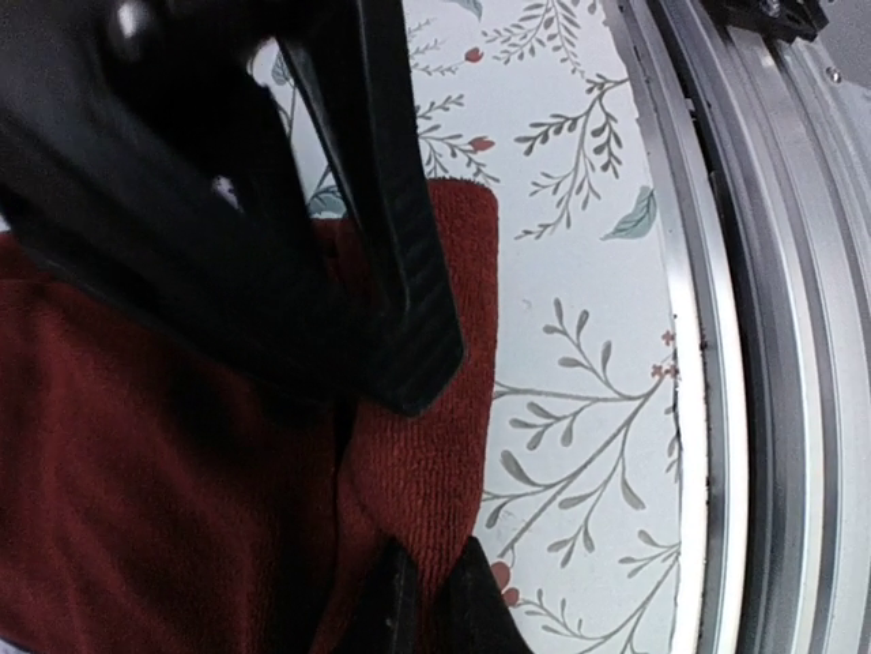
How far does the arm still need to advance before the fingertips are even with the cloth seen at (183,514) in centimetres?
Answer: 1.1cm
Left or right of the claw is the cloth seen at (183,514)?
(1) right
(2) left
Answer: 2
